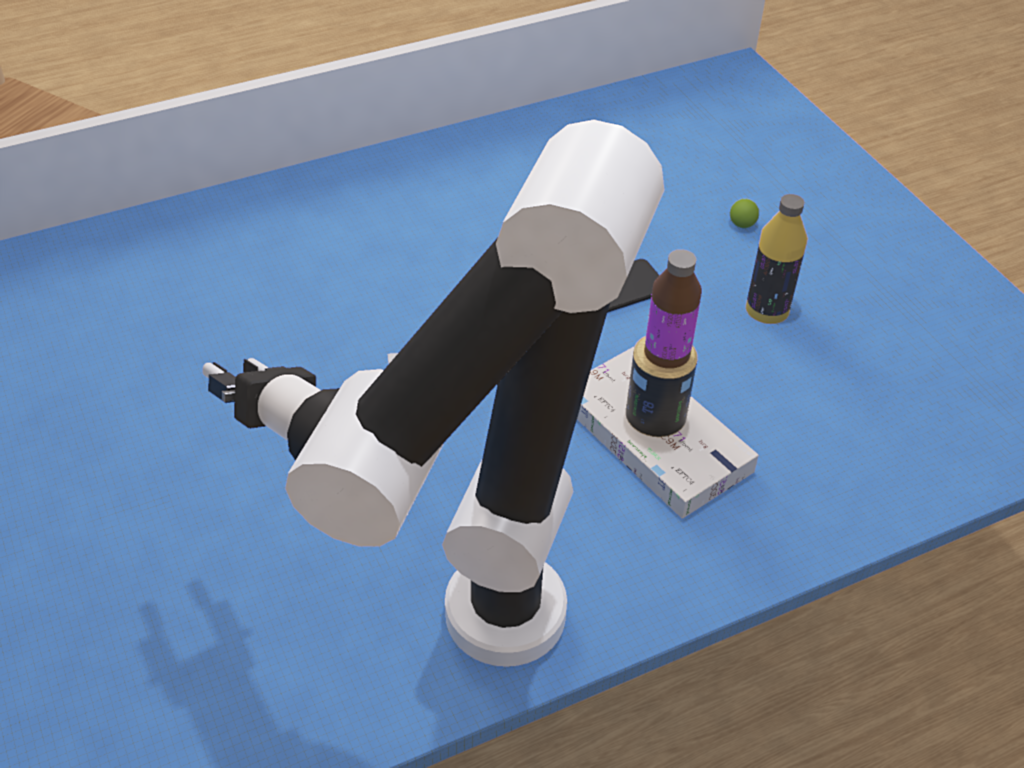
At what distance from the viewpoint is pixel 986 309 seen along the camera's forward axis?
5.638 feet

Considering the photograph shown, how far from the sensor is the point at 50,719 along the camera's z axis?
126.6 cm

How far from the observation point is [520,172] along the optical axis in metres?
1.90

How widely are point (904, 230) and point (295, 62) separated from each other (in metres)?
1.93

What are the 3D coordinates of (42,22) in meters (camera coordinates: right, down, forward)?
(-1.257, -0.967, 3.371)

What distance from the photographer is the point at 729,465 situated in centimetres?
147.4

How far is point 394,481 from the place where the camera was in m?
0.98

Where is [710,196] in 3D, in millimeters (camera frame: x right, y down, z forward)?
(295, -279, 1875)

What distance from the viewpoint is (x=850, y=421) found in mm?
1570

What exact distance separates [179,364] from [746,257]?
0.79 m

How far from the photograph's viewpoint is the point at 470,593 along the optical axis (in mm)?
1324

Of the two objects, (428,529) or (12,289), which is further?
(12,289)

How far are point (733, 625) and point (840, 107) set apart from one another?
2139 mm

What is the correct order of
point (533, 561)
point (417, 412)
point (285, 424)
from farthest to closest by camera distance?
point (533, 561)
point (285, 424)
point (417, 412)

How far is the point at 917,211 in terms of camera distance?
1.86m

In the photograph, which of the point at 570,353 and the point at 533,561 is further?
the point at 533,561

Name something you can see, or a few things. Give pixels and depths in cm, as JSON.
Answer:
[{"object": "box", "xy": [671, 459], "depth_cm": 147.8}, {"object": "bottle", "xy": [778, 263], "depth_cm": 161.1}]

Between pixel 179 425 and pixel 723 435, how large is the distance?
66.0 cm
